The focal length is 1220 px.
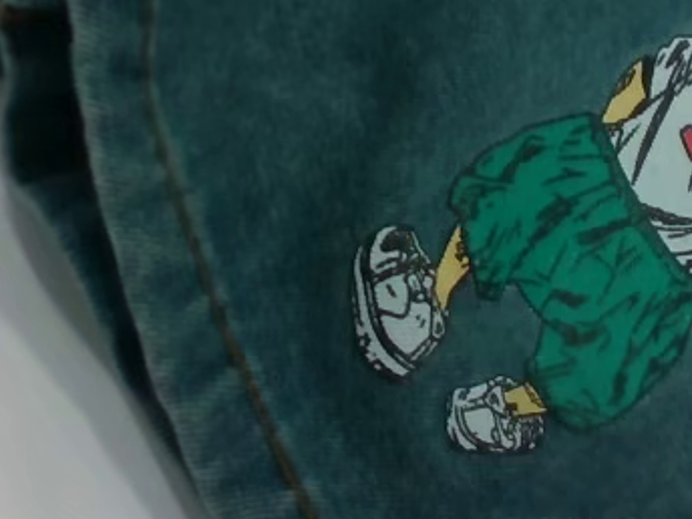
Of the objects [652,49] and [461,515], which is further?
[652,49]

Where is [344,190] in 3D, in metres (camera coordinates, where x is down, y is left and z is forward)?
(-0.013, 0.000, 0.231)

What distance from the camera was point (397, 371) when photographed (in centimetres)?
22.5

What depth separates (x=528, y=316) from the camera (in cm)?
24.4

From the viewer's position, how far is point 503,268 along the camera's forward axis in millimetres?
244

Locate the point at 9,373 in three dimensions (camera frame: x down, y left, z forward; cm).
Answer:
(1.8, 5.4, 19.9)

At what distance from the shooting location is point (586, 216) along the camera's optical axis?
0.845 feet

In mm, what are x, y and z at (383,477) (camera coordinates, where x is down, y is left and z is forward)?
(38, -7, 218)

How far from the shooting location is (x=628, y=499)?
0.785 ft

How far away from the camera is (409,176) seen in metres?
0.238

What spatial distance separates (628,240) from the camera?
0.262 metres

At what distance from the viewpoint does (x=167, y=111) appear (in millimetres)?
216

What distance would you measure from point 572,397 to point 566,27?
0.082 meters

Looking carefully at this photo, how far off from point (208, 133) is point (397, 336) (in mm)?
51

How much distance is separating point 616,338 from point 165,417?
9.7 centimetres

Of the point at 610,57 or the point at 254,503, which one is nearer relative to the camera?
the point at 254,503

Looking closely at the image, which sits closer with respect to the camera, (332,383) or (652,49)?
(332,383)

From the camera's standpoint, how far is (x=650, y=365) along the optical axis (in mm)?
254

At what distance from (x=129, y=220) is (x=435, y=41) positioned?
0.259 feet

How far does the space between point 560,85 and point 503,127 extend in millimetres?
20

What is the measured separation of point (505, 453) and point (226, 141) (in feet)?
0.256
